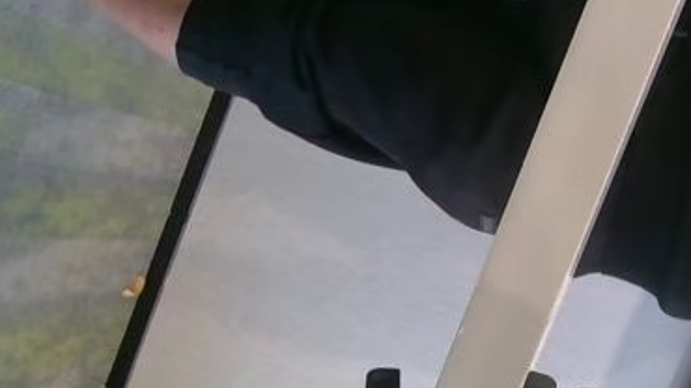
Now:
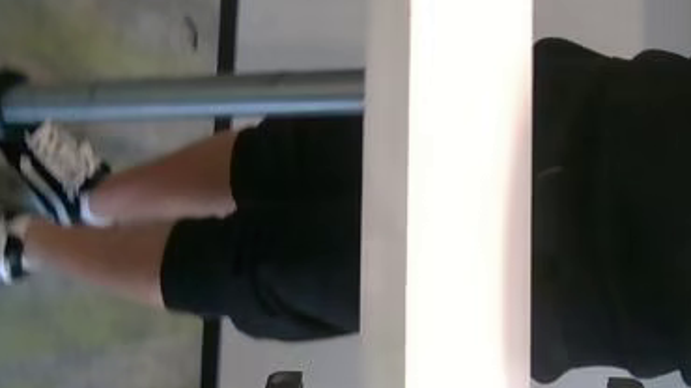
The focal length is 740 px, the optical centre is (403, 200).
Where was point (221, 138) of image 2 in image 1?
out of view
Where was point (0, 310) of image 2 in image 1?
out of view
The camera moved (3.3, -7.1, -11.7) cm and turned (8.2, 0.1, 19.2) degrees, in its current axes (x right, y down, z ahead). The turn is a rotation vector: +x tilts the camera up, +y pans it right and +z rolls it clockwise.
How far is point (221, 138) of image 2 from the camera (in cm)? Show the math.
In image 1: out of view, so can't triangulate
Estimated depth ≈ 102.2 cm
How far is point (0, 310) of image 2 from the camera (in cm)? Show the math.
In image 1: out of view, so can't triangulate
Estimated depth ≈ 104.6 cm
